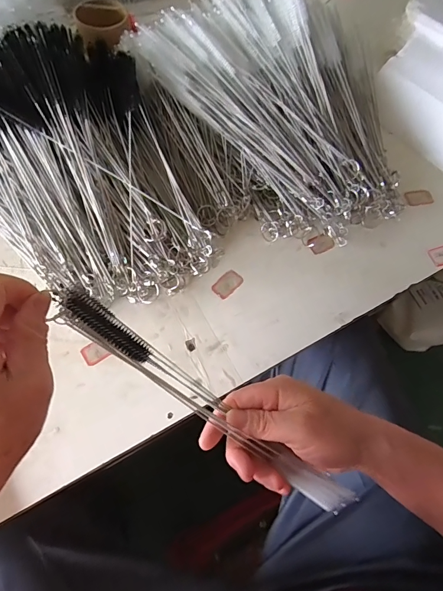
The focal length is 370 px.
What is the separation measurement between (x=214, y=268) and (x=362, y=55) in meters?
0.385

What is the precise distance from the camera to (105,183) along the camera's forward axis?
16.23 inches

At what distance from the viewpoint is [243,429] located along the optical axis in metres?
0.307

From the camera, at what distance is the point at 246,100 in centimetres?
46.3

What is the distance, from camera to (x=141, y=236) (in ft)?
1.327

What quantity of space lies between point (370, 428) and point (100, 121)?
0.425 meters

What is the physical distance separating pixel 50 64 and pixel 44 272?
232mm

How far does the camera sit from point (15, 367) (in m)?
0.216

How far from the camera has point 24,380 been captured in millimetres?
217

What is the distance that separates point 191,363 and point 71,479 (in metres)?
0.154

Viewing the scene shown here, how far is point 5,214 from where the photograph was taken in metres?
0.403

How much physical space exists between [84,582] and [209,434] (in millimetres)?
278

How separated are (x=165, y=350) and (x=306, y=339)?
153 mm

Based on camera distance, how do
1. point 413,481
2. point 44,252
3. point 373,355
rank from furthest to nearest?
point 373,355, point 44,252, point 413,481

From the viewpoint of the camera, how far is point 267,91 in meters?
0.469

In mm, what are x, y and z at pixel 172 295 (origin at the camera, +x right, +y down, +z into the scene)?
(-55, 0, 422)

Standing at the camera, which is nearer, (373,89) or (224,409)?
(224,409)

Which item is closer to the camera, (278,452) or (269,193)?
(278,452)

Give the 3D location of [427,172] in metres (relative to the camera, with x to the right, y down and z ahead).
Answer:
(0.284, -0.169, 0.515)

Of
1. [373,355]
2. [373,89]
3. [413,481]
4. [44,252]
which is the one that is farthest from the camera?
[373,89]

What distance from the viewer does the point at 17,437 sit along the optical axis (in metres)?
0.210

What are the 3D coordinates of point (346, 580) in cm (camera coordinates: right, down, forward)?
(11.7, 26.8, 35.0)

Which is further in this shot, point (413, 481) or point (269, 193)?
point (269, 193)
